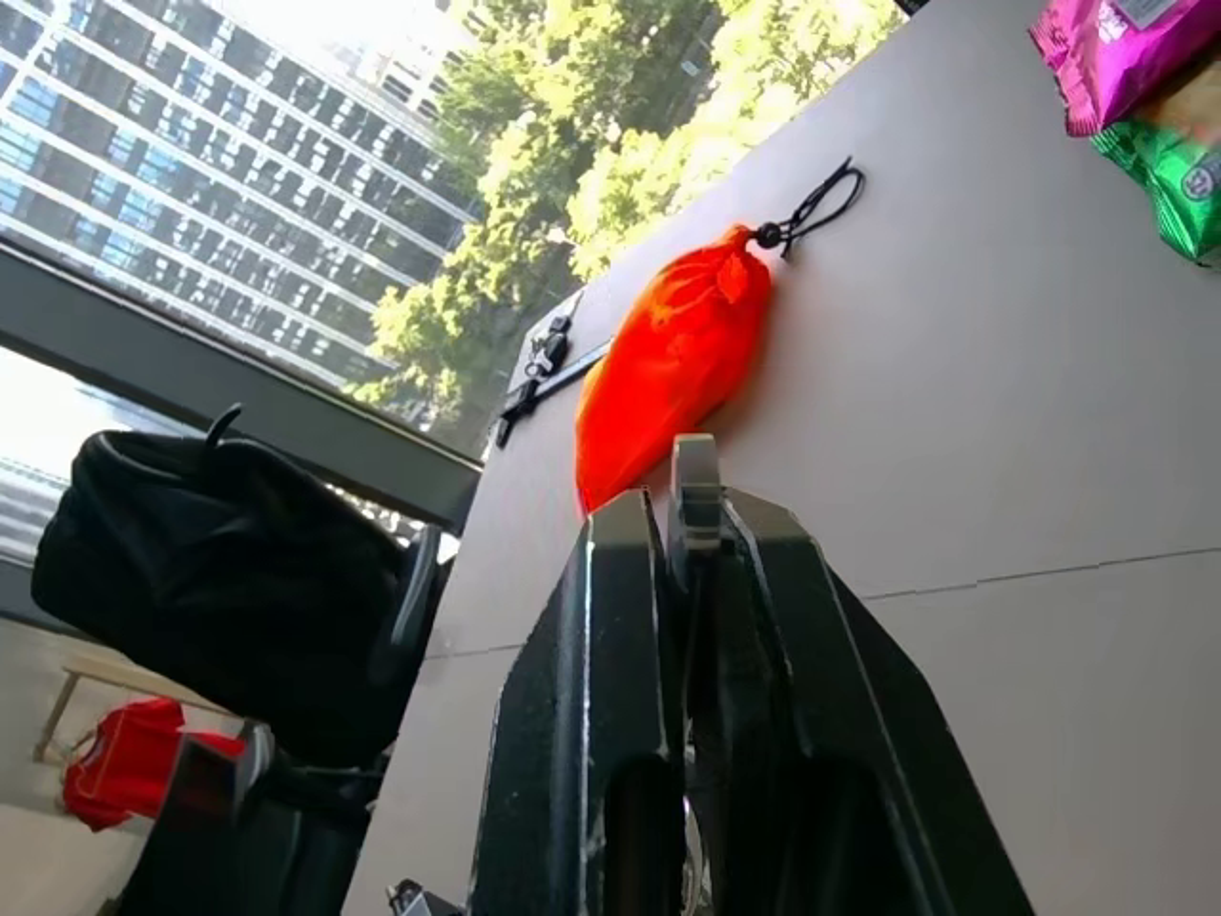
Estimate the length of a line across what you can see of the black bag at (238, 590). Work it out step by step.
Physical size ≈ 30.3 cm
Opposite edges: (184, 684), (307, 473)
Size in pixels = √((307 - 184)² + (684 - 473)²) = 244 px
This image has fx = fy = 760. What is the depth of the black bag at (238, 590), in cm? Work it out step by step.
Depth = focal length · physical size / size in pixels = 760 · 30.3 / 244 = 94.4 cm
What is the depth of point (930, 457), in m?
0.30
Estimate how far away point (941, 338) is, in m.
0.33
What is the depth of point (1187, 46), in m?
0.24
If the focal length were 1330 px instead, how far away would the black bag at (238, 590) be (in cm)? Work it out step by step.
Depth = focal length · physical size / size in pixels = 1330 · 30.3 / 244 = 165.2 cm
